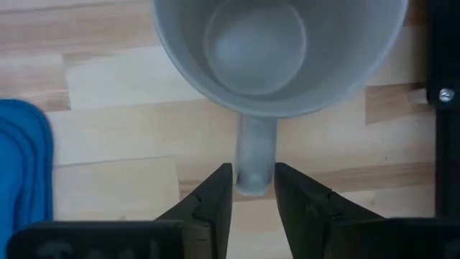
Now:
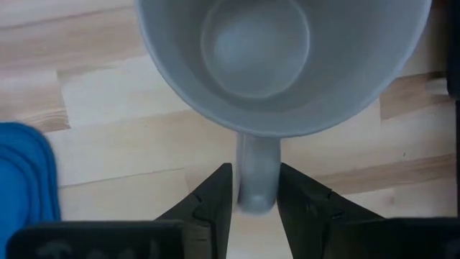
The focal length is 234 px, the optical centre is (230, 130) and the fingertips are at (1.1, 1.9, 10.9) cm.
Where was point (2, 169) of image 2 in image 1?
[2, 143]
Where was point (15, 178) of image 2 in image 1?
[13, 153]
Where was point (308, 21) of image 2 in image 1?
[304, 24]
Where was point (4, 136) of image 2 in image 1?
[7, 111]
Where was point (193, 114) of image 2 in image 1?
[189, 105]
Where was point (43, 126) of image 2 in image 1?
[44, 105]
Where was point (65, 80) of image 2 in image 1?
[70, 63]
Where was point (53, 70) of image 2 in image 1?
[58, 54]
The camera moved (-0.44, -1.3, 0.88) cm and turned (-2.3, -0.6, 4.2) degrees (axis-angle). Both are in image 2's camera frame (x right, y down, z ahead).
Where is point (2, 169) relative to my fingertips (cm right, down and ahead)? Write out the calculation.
Match in image 1: (2, 143)
Lens distortion: small
With the camera's turn undone = (2, 143) rotated by (2.3, 0.6, -4.2) degrees = (9, 150)
Disparity in y = 150 - 169 = -19 px
Pixels from centre = 150 - 130 = 20 px
Depth = (focal length * move down - pixels from centre * move ahead) / disparity = (234 * (-1.3) - 20 * 0.88) / (-19) = (-304.2 - 17.6) / (-19) = -321.8 / (-19) = 16.9 cm
Right of the camera ~ -16.7 cm
Down from the camera ~ 2.9 cm
Offset = (right, down, depth) - fingertips = (-16.7, 2.9, 16.9) - (1.1, 1.9, 10.9) = (-17.8, 1.0, 6.0) cm
If I closed now, would that point be between the fingertips? no
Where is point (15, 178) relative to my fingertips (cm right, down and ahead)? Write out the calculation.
Match in image 1: (13, 153)
Lens distortion: small
With the camera's turn undone = (13, 153) rotated by (2.3, 0.6, -4.2) degrees = (20, 159)
Disparity in y = 159 - 178 = -19 px
Pixels from centre = 159 - 130 = 29 px
Depth = (focal length * move down - pixels from centre * move ahead) / disparity = (234 * (-1.3) - 29 * 0.88) / (-19) = (-304.2 - 25.52) / (-19) = -329.72 / (-19) = 17.4 cm
Right of the camera ~ -16.2 cm
Down from the camera ~ 3.7 cm
Offset = (right, down, depth) - fingertips = (-16.2, 3.7, 17.4) - (1.1, 1.9, 10.9) = (-17.3, 1.8, 6.5) cm
If I closed now, would that point be between the fingertips? no
